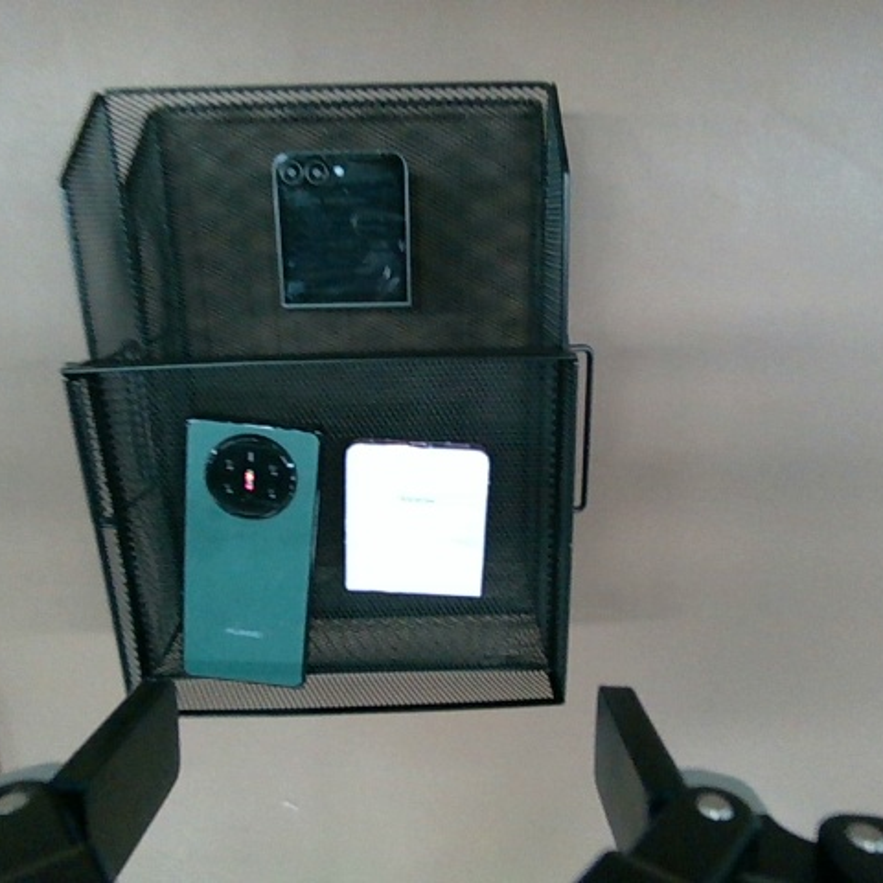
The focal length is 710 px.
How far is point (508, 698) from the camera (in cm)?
40.6
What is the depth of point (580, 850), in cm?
62.7
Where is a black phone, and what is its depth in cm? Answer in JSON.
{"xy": [339, 201], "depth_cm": 38.4}
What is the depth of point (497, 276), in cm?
47.7
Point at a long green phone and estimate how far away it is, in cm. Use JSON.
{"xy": [249, 538], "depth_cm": 38.2}
